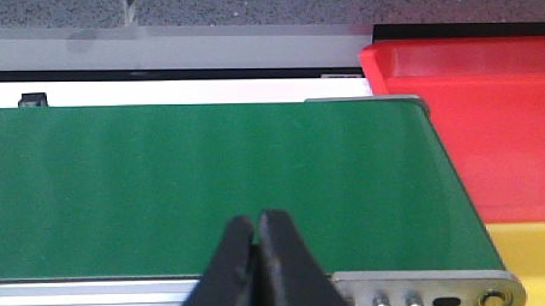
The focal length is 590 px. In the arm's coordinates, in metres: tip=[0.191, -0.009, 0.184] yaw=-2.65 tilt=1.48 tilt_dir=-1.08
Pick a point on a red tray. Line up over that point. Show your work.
Red tray: pixel (537, 113)
Where the gripper would land: below the image
Offset right in the image: about 0.231 m
Offset up in the image: about 0.353 m
Image right, in the arm's axes = (cos(yaw), sin(yaw)) = (cos(-2.65), sin(-2.65)) = (-0.882, -0.472)
Image up, in the arm's axes = (-sin(yaw), cos(yaw)) = (0.472, -0.882)
Move = offset right * image right + offset up * image up = 0.231 * (-0.882, -0.472) + 0.353 * (0.472, -0.882) = (-0.037, -0.420) m
Target = tip + move = (0.191, -0.009) + (-0.037, -0.420) = (0.154, -0.429) m
Distance to move = sqrt((-0.037)^2 + (-0.420)^2) = 0.422 m
Lined up before the move (within 0.02 m)? 0.422 >= 0.02, so no
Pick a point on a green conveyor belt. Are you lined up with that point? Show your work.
Green conveyor belt: pixel (57, 191)
Where the gripper would land: below the image
Offset right in the image: about -0.106 m
Offset up in the image: about 0.164 m
Image right, in the arm's axes = (cos(yaw), sin(yaw)) = (cos(-2.65), sin(-2.65)) = (-0.882, -0.472)
Image up, in the arm's axes = (-sin(yaw), cos(yaw)) = (0.472, -0.882)
Move = offset right * image right + offset up * image up = -0.106 * (-0.882, -0.472) + 0.164 * (0.472, -0.882) = (0.171, -0.095) m
Target = tip + move = (0.191, -0.009) + (0.171, -0.095) = (0.362, -0.104) m
Distance to move = sqrt(0.171^2 + (-0.095)^2) = 0.196 m
Lined up (within 0.02 m)? 0.196 >= 0.02, so no
